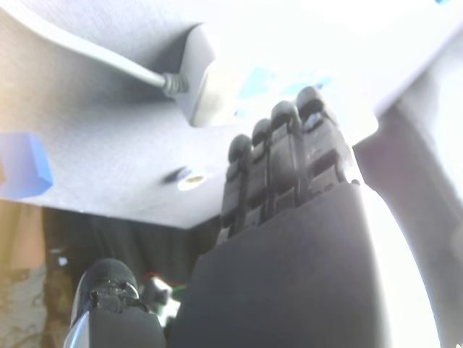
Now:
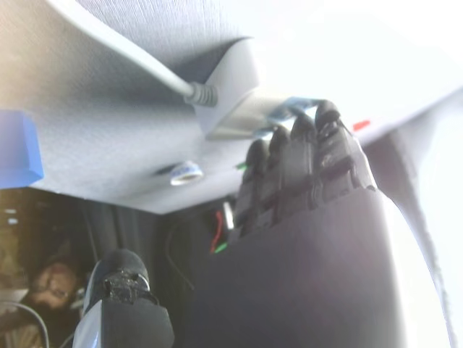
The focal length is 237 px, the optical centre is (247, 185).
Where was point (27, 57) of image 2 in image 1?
[19, 82]
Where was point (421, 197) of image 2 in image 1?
[444, 162]
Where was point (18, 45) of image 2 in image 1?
[10, 72]
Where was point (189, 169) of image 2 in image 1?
[191, 171]
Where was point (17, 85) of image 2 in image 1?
[18, 108]
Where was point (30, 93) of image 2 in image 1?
[30, 114]
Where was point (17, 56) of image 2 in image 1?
[11, 82]
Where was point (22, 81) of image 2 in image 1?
[21, 104]
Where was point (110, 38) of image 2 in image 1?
[76, 49]
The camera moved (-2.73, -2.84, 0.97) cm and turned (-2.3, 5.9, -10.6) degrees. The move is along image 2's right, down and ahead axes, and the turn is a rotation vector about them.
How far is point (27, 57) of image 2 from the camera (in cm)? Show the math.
In image 1: (19, 82)
Lens distortion: too large to triangulate
Depth ≈ 10.0 cm
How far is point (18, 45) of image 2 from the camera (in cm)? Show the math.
In image 1: (10, 72)
Lens distortion: too large to triangulate
Depth ≈ 9.3 cm
